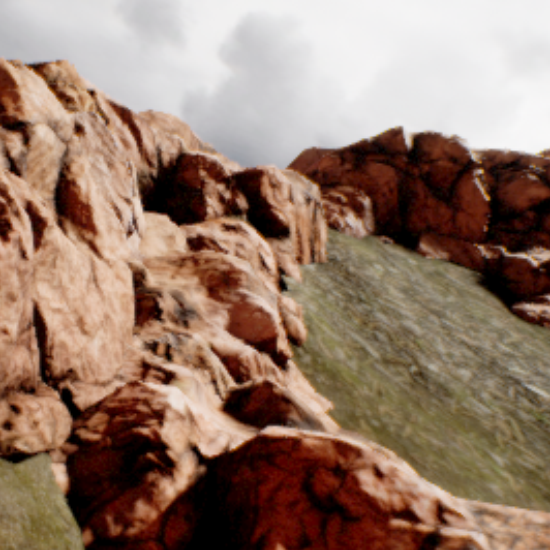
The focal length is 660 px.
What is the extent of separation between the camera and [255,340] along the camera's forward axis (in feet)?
85.2

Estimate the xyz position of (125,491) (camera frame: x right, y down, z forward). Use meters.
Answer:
(-3.00, 4.32, 12.68)

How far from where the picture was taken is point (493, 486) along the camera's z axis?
100 ft

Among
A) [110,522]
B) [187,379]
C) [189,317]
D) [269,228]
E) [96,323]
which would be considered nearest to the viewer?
[110,522]

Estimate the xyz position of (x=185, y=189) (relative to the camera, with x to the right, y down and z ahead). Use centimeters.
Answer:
(-552, -505, 3932)

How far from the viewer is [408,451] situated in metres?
29.7

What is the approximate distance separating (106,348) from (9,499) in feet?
23.0

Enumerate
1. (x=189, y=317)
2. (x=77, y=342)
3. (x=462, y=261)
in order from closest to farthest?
(x=77, y=342), (x=189, y=317), (x=462, y=261)

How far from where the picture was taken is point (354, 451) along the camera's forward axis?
1309cm

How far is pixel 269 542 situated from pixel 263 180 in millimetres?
31629

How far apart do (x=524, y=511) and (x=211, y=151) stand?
1396 inches

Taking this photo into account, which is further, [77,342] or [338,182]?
[338,182]

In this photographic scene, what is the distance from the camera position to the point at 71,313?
16.3m

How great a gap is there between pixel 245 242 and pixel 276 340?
10.9 meters

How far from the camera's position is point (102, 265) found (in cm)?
1870

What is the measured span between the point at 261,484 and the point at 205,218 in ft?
89.0

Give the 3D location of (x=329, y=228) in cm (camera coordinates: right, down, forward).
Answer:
(401, -367, 5623)

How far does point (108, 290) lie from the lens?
18.7 meters

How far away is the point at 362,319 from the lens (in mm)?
40795

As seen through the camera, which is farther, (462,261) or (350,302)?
(462,261)

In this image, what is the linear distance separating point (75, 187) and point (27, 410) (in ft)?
26.5

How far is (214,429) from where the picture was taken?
15713mm

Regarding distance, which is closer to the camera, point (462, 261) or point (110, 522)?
point (110, 522)
